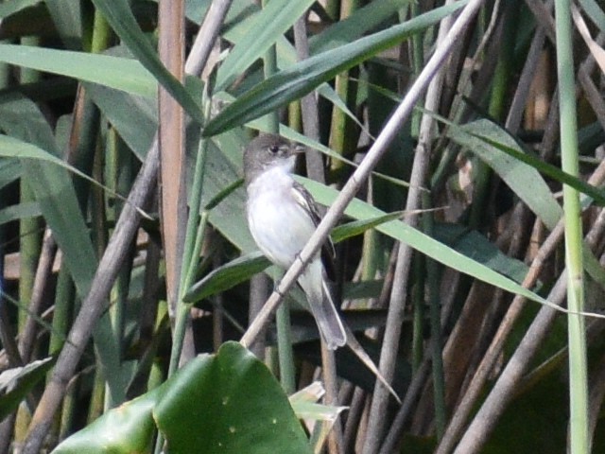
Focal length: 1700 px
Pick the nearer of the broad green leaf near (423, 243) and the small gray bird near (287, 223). Pretty sure it's the broad green leaf.
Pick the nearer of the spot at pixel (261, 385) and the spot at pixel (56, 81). Pretty sure it's the spot at pixel (261, 385).
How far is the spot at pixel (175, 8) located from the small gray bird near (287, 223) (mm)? 287 mm
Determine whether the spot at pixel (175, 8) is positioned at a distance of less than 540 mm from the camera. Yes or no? no
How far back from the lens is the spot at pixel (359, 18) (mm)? It's 997 mm away.
